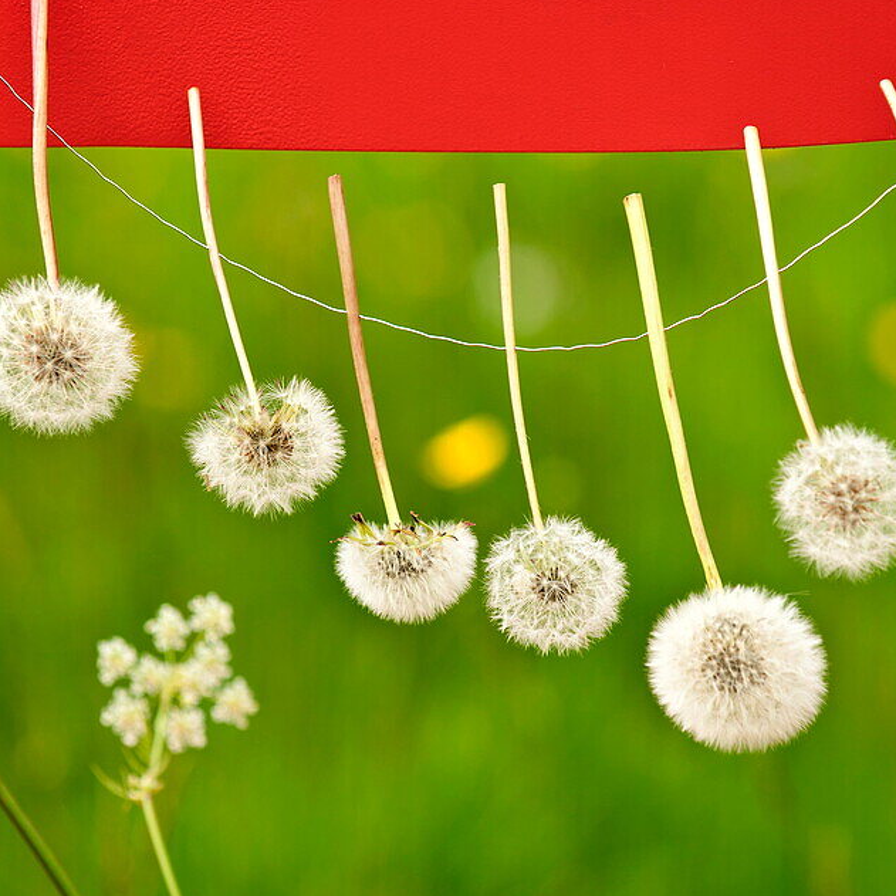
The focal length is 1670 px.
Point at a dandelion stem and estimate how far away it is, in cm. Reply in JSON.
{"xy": [665, 382], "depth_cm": 37.0}
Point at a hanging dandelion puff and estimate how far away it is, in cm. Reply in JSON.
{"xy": [720, 626], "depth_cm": 37.9}
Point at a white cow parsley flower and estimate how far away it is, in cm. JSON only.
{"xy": [172, 690], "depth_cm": 42.0}
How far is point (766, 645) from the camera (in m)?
0.375
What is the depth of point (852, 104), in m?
0.425
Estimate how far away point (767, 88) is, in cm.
42.3
